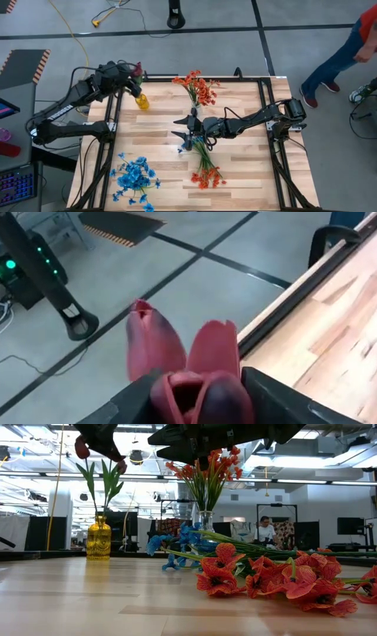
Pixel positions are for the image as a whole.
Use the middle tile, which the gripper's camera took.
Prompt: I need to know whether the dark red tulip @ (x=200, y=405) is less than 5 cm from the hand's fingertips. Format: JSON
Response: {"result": true}

